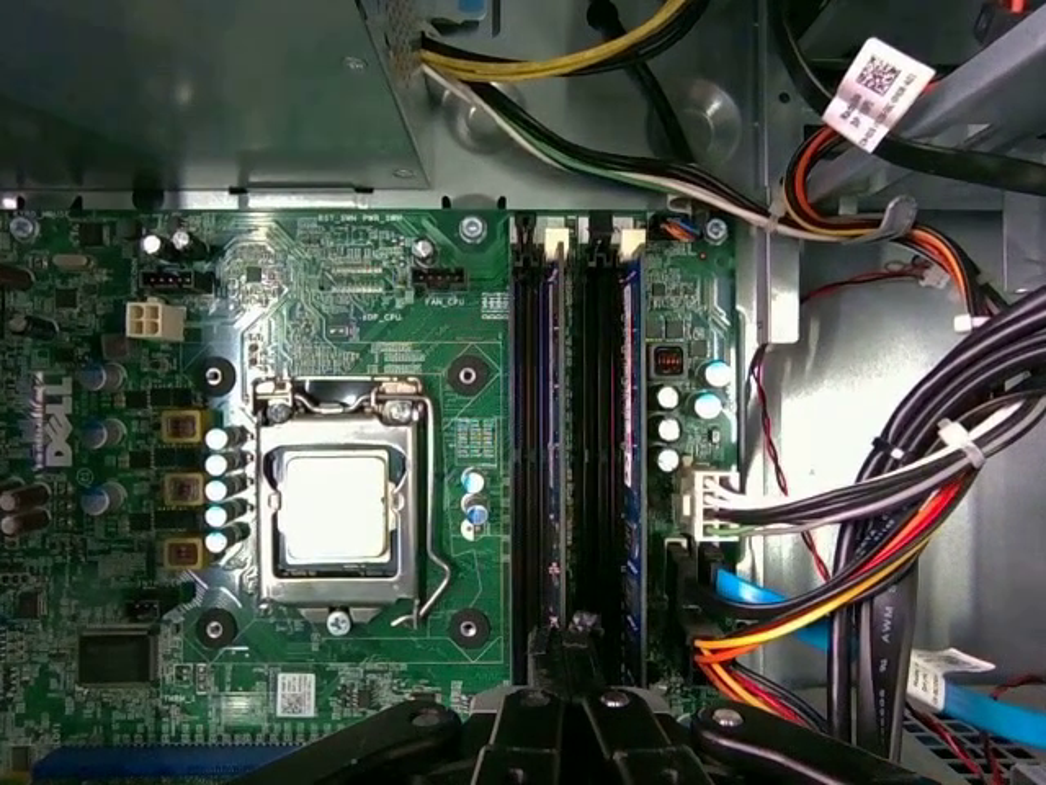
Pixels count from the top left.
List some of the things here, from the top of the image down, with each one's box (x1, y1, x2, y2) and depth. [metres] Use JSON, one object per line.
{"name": "green motherboard", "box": [0, 209, 737, 782], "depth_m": 0.186}
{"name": "blue RAM stick", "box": [621, 262, 647, 684], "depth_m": 0.171}
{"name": "white power connector", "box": [919, 263, 951, 289], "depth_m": 0.209}
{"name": "black cable bundle", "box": [829, 288, 1046, 759], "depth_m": 0.138}
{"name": "white power connector", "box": [126, 298, 186, 342], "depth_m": 0.180}
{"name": "silver CPU processor", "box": [253, 378, 435, 623], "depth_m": 0.187}
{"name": "white power connector", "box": [673, 468, 739, 543], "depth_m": 0.172}
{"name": "blue flat cable", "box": [716, 569, 1046, 747], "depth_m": 0.156}

